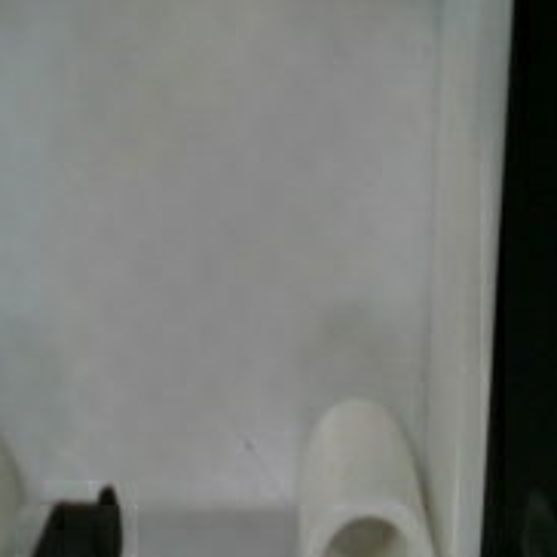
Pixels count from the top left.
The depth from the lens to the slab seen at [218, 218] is 0.125 m.
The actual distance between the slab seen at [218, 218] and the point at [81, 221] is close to 0.036 m.
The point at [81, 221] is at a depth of 0.127 m.
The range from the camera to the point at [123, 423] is 0.137 m.
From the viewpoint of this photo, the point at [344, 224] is 0.124 m away.
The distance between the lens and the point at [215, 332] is 0.131 m.
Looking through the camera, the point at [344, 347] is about 0.131 m away.
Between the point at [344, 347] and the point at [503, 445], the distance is 0.049 m.
